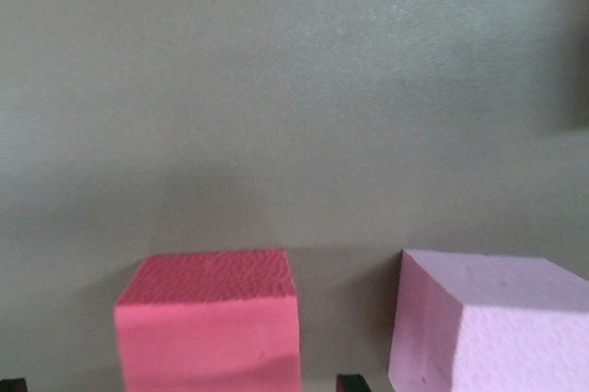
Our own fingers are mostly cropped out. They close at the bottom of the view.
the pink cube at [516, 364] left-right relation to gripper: right
